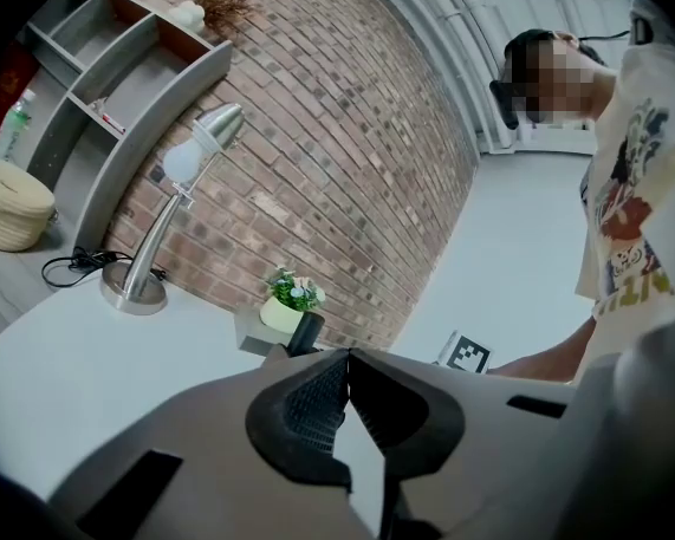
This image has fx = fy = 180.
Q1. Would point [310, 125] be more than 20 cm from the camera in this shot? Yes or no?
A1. Yes

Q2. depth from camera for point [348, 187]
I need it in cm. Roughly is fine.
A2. 63 cm

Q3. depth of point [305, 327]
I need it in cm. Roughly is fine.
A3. 31 cm

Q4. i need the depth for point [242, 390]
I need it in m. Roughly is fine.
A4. 0.06 m

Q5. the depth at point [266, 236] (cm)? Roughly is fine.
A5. 53 cm

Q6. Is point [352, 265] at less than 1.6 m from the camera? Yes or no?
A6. Yes

